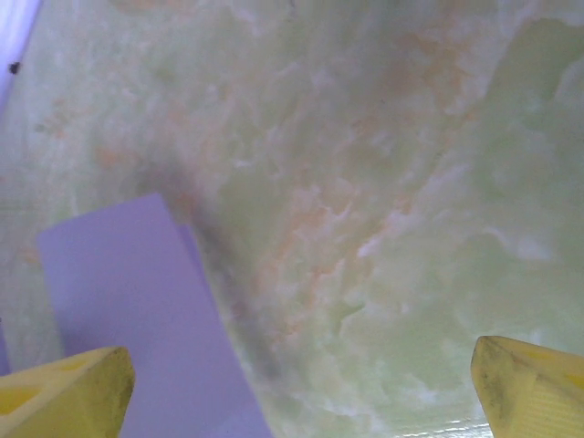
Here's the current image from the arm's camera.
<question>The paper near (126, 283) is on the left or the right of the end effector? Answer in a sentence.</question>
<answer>That's left.</answer>
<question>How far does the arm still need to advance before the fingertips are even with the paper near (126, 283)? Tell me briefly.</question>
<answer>Close to 116mm.</answer>
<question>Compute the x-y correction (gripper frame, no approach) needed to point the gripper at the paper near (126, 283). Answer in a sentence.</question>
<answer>It's 108mm left and 58mm down.</answer>
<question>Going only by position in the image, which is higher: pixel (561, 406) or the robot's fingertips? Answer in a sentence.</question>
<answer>In the image, the robot's fingertips appear higher than pixel (561, 406).</answer>
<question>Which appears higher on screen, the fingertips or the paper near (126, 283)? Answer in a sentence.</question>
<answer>The paper near (126, 283) is higher in the picture.</answer>
